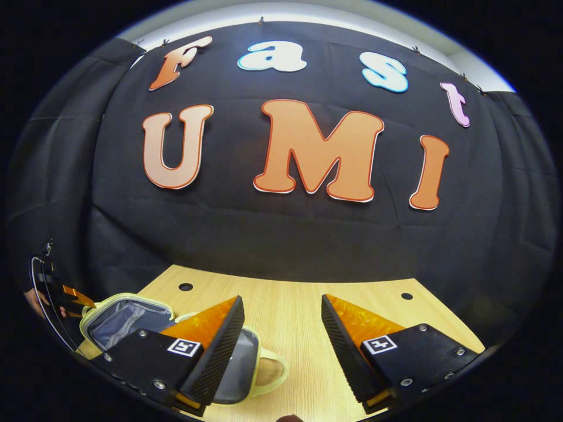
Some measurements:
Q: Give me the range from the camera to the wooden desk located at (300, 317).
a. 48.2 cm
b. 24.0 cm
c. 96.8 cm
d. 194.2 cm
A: a.
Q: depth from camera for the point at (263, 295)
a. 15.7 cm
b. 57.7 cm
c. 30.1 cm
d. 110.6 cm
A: b.
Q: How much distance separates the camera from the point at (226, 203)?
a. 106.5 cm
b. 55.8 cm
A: b.
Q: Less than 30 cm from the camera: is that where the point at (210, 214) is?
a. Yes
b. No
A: b.
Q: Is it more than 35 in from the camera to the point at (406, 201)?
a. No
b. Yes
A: a.
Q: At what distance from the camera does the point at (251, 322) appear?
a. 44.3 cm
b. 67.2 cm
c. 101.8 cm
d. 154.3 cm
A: a.
